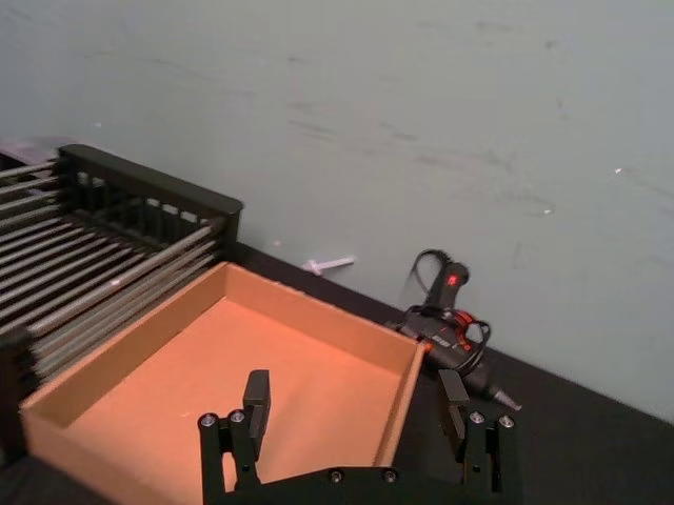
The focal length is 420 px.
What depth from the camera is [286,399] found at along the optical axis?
31.9cm

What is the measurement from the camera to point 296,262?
1.657 ft

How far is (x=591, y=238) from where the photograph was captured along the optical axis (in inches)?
14.44

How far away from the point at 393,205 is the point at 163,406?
27.7cm

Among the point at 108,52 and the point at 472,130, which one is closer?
the point at 472,130

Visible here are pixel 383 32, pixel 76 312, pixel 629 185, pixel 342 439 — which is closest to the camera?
pixel 76 312

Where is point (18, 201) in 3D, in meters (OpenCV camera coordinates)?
(-0.314, -0.056, 0.402)

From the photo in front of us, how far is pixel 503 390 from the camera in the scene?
379 millimetres

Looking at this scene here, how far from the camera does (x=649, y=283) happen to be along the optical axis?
0.362 meters

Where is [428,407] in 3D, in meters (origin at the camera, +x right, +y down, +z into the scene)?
(0.073, 0.124, 0.344)

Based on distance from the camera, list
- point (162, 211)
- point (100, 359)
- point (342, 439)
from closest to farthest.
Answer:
point (100, 359)
point (342, 439)
point (162, 211)

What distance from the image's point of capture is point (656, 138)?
322 millimetres

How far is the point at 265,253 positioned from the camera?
50.6 cm

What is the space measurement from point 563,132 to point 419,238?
0.526ft

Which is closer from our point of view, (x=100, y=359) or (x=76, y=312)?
(x=76, y=312)

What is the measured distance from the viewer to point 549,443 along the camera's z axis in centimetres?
33.6

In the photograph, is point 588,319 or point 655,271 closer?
point 655,271

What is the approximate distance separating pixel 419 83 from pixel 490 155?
9.1 cm

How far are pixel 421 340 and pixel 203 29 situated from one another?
394mm

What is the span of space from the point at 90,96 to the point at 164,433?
47.9cm

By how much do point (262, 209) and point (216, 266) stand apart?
134 mm

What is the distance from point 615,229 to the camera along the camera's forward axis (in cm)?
35.7

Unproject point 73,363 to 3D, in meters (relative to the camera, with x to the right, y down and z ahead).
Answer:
(-0.170, 0.067, 0.262)
